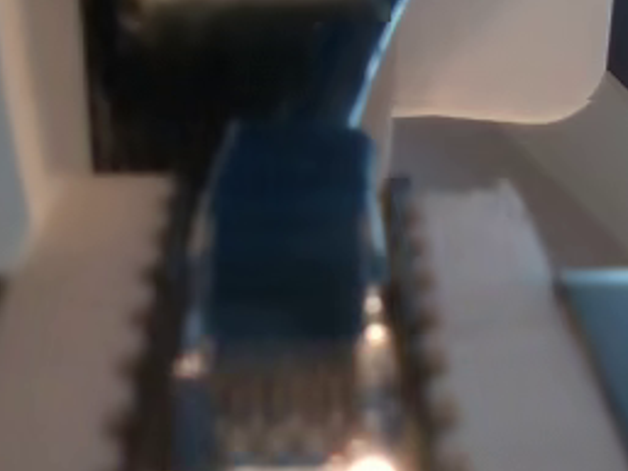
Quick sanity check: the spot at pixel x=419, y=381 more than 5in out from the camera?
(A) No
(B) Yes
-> A
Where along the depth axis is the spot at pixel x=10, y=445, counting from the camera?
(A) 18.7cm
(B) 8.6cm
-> B
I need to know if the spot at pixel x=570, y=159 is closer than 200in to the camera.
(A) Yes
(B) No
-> A
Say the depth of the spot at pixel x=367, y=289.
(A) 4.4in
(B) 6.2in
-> A
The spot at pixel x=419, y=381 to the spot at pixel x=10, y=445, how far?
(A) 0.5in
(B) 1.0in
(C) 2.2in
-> B
